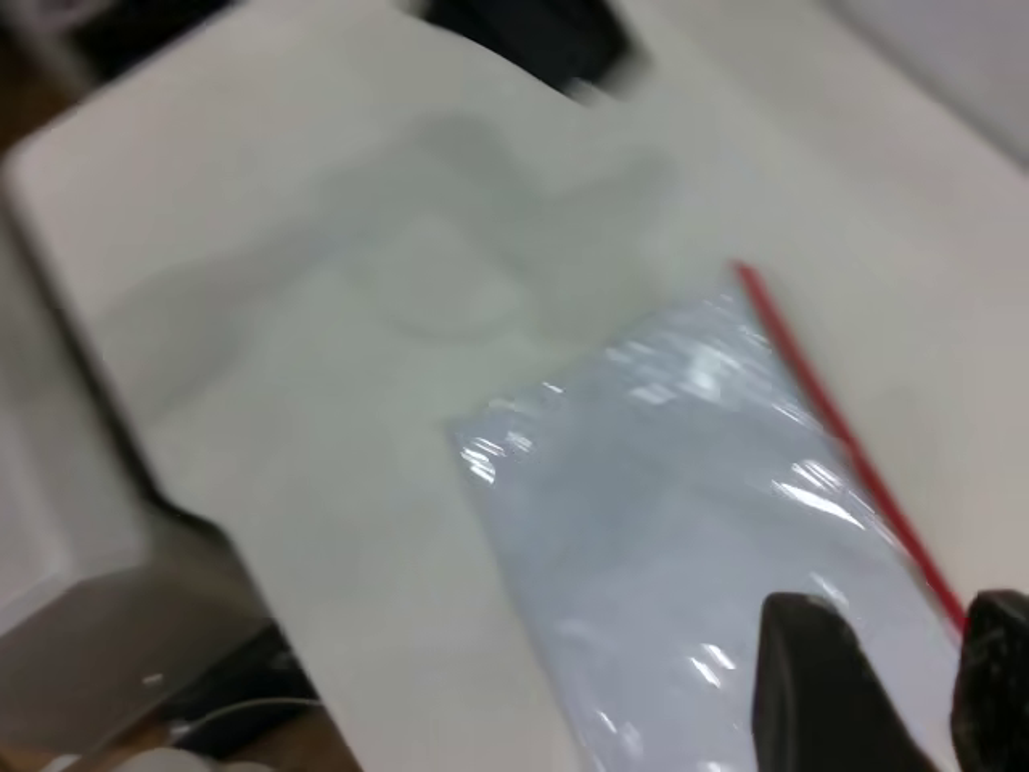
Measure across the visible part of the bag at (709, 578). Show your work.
True size ≈ 22.3 cm
Edges: (545, 666), (865, 495)
Size in the image = √((865 − 545)² + (666 − 495)²) = 363 px
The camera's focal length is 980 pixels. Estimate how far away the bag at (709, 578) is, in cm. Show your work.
Distance from the camera = focal length × true size / size in the image = 980 × 22.3 / 363 = 60.2 cm
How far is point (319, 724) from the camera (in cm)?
134.5
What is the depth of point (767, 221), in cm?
69.7
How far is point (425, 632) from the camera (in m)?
0.624
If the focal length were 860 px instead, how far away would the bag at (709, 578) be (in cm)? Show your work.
Distance from the camera = focal length × true size / size in the image = 860 × 22.3 / 363 = 52.8 cm
